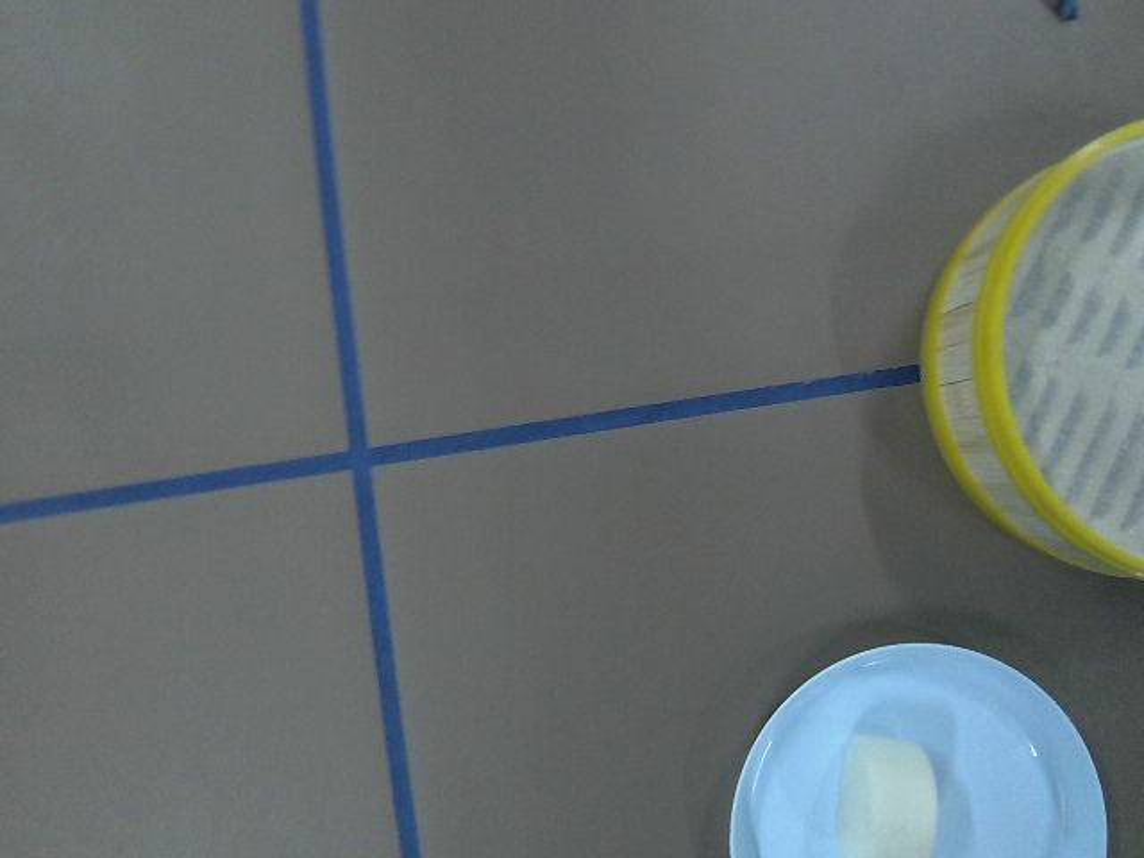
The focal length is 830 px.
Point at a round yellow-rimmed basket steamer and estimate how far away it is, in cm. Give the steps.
Position in the image: (1034, 320)
Edges: (1033, 177), (1033, 546)
Size in pixels = 546 - 177 = 369 px
Real size ≈ 17.7 cm
Distance from the camera = focal length · real size / size in pixels = 830 · 17.7 / 369 = 39.8 cm
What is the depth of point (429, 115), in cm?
44.3
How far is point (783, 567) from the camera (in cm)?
44.2
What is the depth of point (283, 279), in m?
0.443
